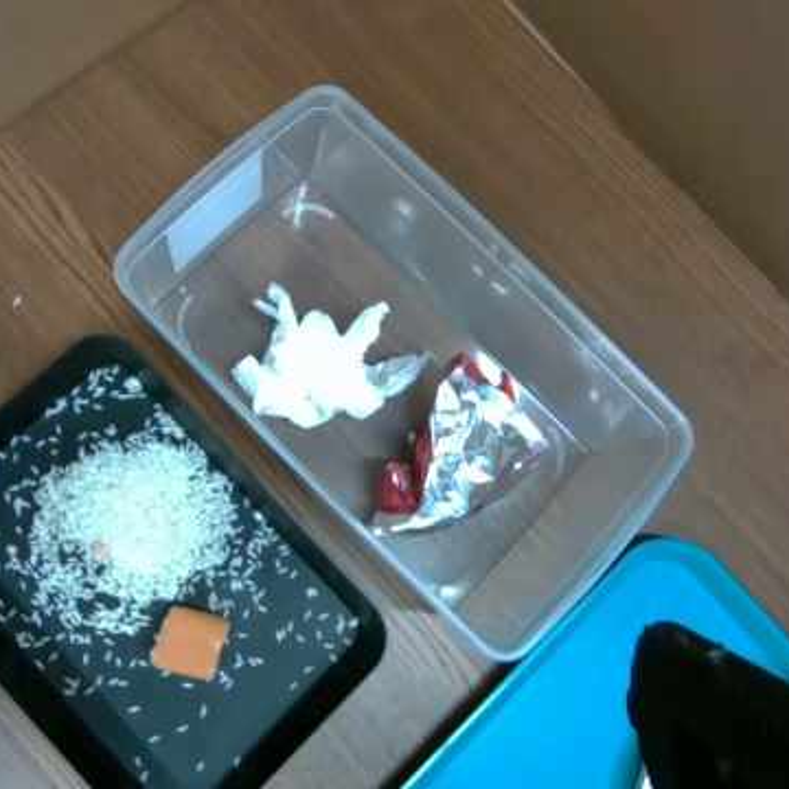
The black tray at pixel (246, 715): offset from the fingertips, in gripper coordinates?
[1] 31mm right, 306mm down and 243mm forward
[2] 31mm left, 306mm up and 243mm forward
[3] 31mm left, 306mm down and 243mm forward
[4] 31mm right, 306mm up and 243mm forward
3
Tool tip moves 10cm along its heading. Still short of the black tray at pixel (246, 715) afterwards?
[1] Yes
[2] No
1
